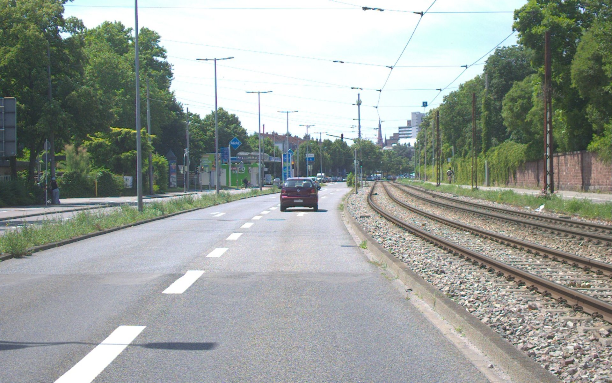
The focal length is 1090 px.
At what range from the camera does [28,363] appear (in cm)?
916

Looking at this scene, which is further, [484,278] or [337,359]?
[484,278]

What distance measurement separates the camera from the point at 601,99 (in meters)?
55.1

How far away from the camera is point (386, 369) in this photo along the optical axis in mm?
8796

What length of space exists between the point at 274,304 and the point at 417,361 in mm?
4275

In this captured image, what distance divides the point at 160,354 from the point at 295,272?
328 inches

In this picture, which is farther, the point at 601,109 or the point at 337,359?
the point at 601,109

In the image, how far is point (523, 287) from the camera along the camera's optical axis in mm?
13612

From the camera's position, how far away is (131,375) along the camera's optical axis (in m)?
8.56

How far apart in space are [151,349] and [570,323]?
390 centimetres

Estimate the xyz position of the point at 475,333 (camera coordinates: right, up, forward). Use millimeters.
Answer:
(1571, -1320, 9983)

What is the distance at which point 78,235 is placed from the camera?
25297 mm

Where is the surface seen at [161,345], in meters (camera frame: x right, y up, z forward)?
(-1.32, -1.45, 10.10)

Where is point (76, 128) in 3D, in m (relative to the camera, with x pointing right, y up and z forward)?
(-14.47, 3.75, 69.62)

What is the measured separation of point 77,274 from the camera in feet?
56.4

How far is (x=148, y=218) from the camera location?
35001 mm

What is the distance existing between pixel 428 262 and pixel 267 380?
10.1 meters

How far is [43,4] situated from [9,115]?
16821mm

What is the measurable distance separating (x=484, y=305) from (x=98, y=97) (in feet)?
199

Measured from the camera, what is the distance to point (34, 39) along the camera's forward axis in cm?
6971

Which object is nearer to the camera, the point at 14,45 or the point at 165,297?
the point at 165,297

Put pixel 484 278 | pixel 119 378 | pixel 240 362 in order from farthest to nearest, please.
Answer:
pixel 484 278 → pixel 240 362 → pixel 119 378

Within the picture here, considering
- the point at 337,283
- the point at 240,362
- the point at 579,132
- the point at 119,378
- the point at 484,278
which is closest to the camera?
the point at 119,378
